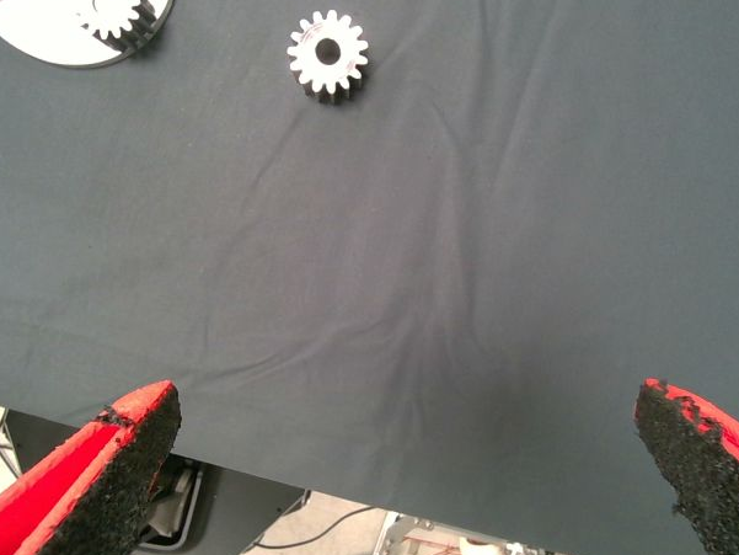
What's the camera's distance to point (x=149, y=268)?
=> 0.344 meters
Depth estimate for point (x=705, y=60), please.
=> 0.337 meters
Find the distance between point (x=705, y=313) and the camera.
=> 0.366 meters
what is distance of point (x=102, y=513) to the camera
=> 0.072 meters
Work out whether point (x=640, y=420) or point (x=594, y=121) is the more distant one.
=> point (x=594, y=121)
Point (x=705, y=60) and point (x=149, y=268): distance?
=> 0.433 meters
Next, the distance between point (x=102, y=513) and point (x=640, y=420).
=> 0.101 meters
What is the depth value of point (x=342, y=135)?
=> 0.336 meters
